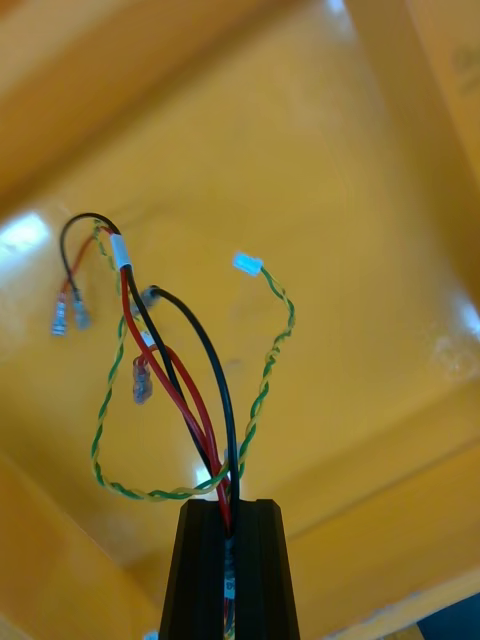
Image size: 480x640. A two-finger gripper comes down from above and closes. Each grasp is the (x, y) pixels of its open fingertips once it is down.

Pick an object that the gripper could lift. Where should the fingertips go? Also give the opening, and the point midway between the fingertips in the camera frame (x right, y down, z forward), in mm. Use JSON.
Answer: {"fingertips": [[131, 385], [212, 343]], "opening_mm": 41, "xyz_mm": [-26, 20, 172]}

